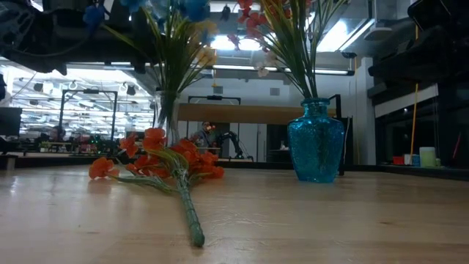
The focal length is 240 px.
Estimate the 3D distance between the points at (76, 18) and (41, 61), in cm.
8.8
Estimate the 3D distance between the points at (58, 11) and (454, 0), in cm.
53.5
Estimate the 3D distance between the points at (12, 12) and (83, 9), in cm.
10.6
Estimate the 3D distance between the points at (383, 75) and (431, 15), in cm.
9.9
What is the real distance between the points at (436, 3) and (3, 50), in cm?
59.3
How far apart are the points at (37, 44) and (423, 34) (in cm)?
53.2
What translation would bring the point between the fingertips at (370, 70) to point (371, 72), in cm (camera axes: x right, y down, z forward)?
0.0, 0.5, -0.3
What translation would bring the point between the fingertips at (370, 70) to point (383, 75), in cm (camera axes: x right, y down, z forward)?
1.8, 0.7, 0.2
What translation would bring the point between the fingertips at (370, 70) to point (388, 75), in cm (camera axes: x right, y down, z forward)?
2.0, 0.8, -0.5
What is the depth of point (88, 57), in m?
0.383
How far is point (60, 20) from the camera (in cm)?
37.8
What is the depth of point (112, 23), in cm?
38.4
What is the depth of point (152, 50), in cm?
39.7
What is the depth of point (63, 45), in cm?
35.9
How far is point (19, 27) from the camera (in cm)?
34.8
